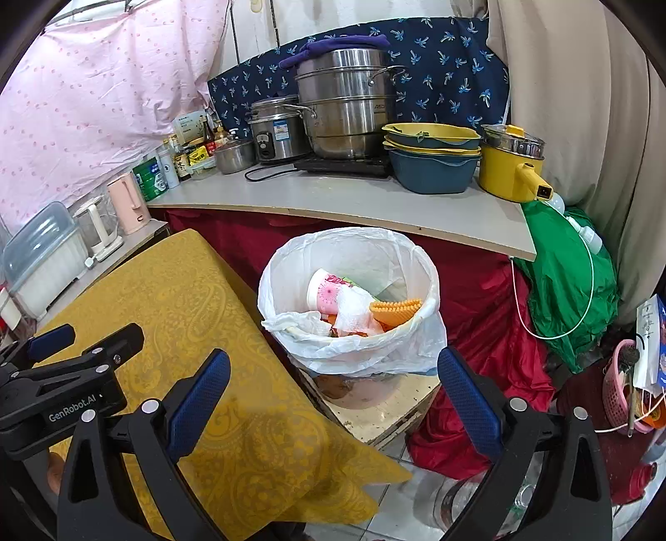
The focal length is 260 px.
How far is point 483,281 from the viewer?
0.536 meters

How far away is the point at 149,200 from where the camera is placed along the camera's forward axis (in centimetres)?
90.5

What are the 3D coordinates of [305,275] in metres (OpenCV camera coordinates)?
(-0.052, -0.008, 0.452)

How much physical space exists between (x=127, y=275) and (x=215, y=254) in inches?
9.73

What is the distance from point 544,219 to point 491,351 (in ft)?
1.236

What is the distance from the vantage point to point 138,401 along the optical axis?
0.782 ft

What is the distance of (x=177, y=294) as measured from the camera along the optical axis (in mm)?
402

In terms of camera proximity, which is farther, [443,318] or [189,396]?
[443,318]

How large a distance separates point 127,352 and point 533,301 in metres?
0.711

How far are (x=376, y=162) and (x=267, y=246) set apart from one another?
0.413 m

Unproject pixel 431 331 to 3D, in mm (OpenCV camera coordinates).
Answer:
(134, 72, 339)

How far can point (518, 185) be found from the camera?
1.481 ft

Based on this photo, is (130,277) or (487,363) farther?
(487,363)

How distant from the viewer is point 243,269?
92.7cm

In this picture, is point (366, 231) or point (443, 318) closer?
point (366, 231)

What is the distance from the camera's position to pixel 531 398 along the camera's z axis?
0.476 meters

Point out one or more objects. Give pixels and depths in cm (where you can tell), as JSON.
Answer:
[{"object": "pink paper cup", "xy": [327, 293], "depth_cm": 43.9}, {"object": "pink basket", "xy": [624, 387]}, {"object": "yellow pot", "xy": [507, 170], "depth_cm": 44.7}, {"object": "green bag", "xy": [570, 274]}, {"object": "white plastic bag", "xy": [287, 274], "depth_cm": 41.1}, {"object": "grey counter", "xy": [333, 199], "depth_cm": 54.1}]

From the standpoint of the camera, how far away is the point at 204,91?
100.4 centimetres
